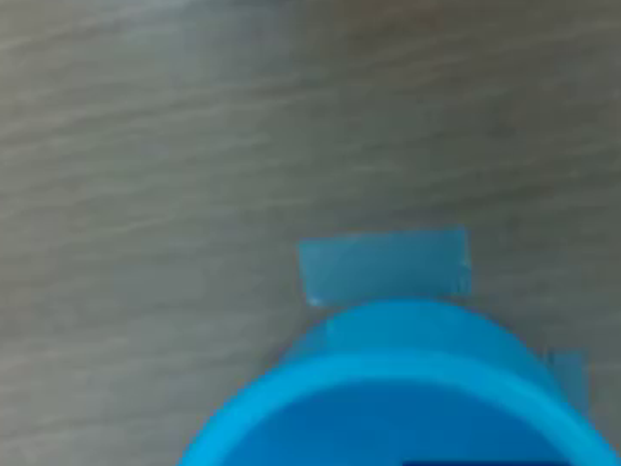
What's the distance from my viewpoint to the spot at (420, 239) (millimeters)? 274 mm
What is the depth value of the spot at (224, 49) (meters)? 0.271 m
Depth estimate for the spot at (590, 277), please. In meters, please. 0.270 m
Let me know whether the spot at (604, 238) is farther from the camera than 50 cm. No
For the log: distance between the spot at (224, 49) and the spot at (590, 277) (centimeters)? 11.0 cm
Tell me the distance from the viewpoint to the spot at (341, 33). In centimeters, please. 26.7 cm
